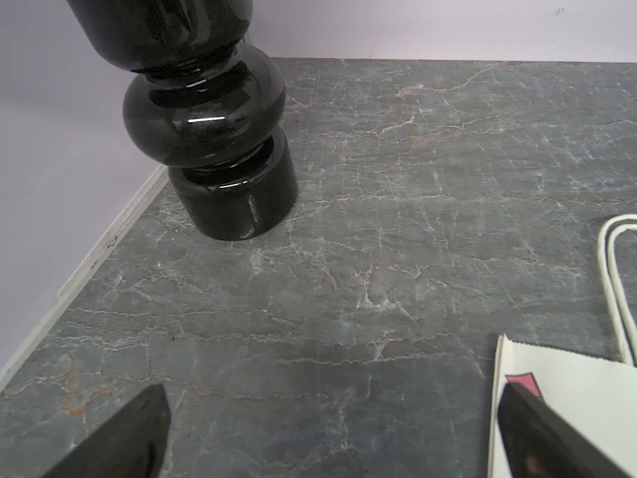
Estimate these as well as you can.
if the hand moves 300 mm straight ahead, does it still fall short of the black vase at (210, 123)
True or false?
False.

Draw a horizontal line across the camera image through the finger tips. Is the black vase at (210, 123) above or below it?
Above.

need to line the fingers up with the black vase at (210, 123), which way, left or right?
Left.

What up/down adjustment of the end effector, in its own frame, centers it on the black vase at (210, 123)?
Up 41 mm.

